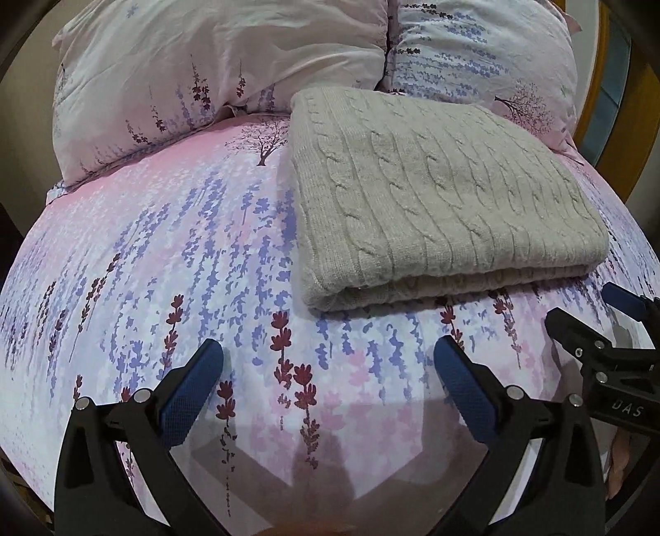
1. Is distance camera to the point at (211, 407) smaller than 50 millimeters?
No.
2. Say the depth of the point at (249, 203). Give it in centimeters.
17.1 centimeters.
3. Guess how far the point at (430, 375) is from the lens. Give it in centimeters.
10.2 centimeters.
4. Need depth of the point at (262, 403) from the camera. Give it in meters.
0.094 meters.
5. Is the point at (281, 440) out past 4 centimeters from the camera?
Yes.
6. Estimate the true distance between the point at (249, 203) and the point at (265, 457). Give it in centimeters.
15.6 centimeters.
